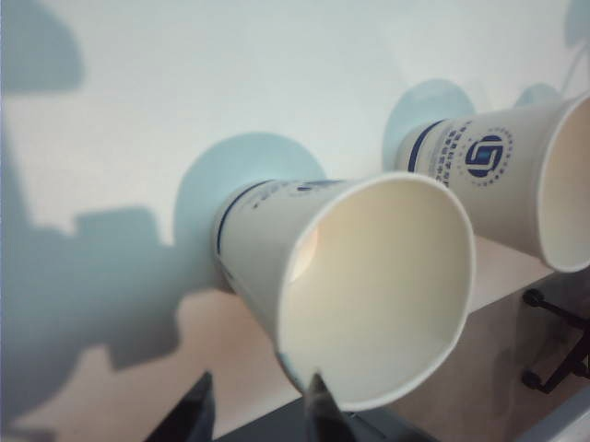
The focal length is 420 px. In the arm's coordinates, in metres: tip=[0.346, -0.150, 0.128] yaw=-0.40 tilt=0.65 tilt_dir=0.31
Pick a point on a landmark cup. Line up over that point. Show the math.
Landmark cup: at (516, 180)
Spot straight below the gripper: (171, 291)
Offset right in the picture: about 0.113 m
Offset up in the picture: about 0.050 m
Picture right, in the arm's axes = (cos(yaw), sin(yaw)) = (cos(-0.40), sin(-0.40)) = (0.921, -0.389)
Picture up, in the arm's axes = (-sin(yaw), cos(yaw)) = (0.389, 0.921)
Move = offset right * picture right + offset up * picture up = 0.113 * (0.921, -0.389) + 0.050 * (0.389, 0.921) = (0.124, 0.002) m
New position = tip + move = (0.346, -0.150) + (0.124, 0.002) = (0.470, -0.148) m
Distance to move = sqrt(0.124^2 + 0.002^2) = 0.124 m
Lined up before the move (within 0.02 m)? 0.124 >= 0.02, so no
